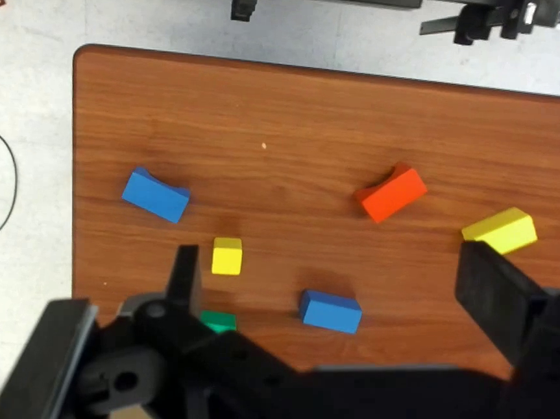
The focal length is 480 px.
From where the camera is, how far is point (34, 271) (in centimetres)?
126.9

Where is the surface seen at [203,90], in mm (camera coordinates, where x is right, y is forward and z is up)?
(-76, 464, 118)

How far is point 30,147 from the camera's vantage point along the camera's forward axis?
1160mm

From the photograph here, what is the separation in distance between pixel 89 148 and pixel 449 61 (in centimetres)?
96.6

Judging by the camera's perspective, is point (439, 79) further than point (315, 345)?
Yes

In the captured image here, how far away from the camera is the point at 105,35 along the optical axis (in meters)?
1.087

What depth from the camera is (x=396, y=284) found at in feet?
1.834

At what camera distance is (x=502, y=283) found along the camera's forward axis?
140 millimetres

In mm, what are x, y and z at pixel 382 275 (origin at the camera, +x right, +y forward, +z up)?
(116, 553, -76)

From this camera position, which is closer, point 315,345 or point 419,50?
point 315,345

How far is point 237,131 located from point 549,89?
104.6cm

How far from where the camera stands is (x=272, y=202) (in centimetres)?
50.4

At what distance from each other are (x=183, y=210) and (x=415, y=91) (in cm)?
26.6

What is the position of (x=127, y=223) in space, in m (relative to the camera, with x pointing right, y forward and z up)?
(-0.161, 0.493, -0.015)

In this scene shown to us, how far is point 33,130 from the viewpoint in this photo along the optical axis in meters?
1.147

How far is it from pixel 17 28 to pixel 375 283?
3.334 feet

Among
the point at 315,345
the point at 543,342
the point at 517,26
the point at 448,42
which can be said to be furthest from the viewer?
the point at 448,42

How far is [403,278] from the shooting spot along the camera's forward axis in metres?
0.558

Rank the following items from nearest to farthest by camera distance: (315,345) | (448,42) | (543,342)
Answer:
1. (543,342)
2. (315,345)
3. (448,42)

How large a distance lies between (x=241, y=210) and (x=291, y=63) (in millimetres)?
732

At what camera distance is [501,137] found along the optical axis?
0.515 meters

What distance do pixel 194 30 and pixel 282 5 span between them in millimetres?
210
